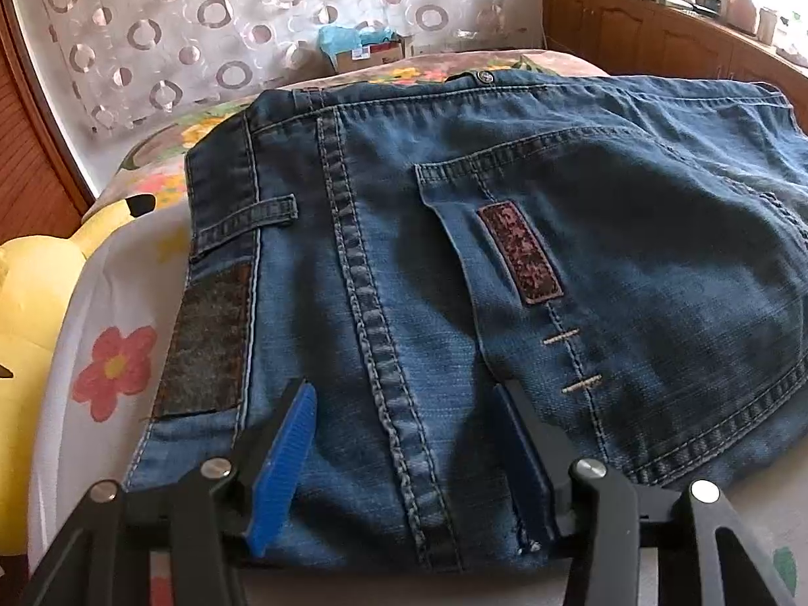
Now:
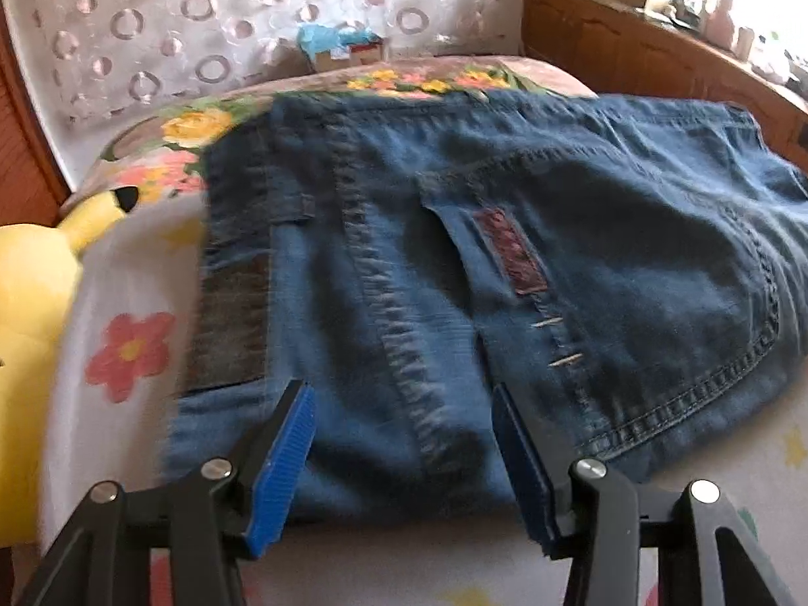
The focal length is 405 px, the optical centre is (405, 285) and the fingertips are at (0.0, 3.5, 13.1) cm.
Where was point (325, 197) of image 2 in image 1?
[314, 197]
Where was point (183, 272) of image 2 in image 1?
[171, 283]
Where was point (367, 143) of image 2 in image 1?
[359, 135]
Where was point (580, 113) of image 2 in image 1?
[600, 93]
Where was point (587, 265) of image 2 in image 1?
[611, 265]
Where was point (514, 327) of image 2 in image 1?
[522, 345]
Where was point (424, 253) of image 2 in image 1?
[420, 258]
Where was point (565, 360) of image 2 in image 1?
[581, 384]
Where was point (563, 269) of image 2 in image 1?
[582, 271]
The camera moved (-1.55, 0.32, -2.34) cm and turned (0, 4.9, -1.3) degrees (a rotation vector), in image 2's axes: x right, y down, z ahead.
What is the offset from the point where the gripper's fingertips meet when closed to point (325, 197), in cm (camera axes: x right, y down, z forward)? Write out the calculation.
Same point in image 1: (314, 197)
Lens distortion: small
Without the rotation = (314, 197) rotated by (0, -4.9, 1.3) degrees = (279, 192)
Parallax in x = 279 - 325 = -46 px
Pixels from centre = 279 - 405 = -126 px
Depth = (focal length * move right - pixels from centre * move ahead) / parallax = (405 * (-1.55) - (-126) * (-2.34)) / (-46) = (-627.75 - 294.84) / (-46) = -922.59 / (-46) = 20.1 cm
Right of the camera ~ -4.1 cm
Down from the camera ~ -4.5 cm
From the fingertips = (right, down, depth) - fingertips = (-4.1, -4.5, 20.1) - (0.0, 3.5, 13.1) = (-4.1, -8.0, 7.0) cm
Between the fingers? no
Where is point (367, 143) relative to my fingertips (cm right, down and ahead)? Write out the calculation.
Same point in image 1: (359, 135)
Lens distortion: small
Without the rotation = (359, 135) rotated by (0, -4.9, 1.3) degrees = (327, 132)
Parallax in x = 327 - 367 = -40 px
Pixels from centre = 327 - 405 = -78 px
Depth = (focal length * move right - pixels from centre * move ahead) / parallax = (405 * (-1.55) - (-78) * (-2.34)) / (-40) = (-627.75 - 182.52) / (-40) = -810.27 / (-40) = 20.3 cm
Right of the camera ~ -2.0 cm
Down from the camera ~ -7.4 cm
From the fingertips = (right, down, depth) - fingertips = (-2.0, -7.4, 20.3) - (0.0, 3.5, 13.1) = (-2.0, -10.9, 7.2) cm
Between the fingers? no
